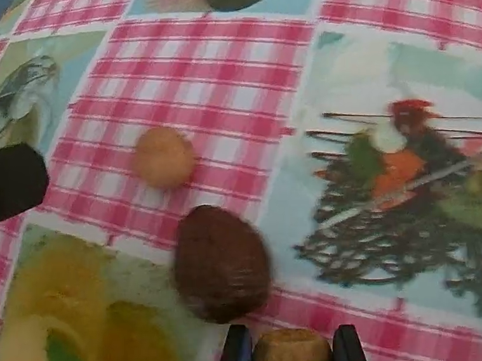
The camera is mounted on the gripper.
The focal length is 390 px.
How wide must the gripper open to fit around the dark brown oval fruit located at (220, 257)? (in m) Digits only.
0.032
Report the point-to-point distance between the small tan round fruit located at (164, 157) and the dark brown oval fruit located at (220, 257). (in m) Digits only.
0.050
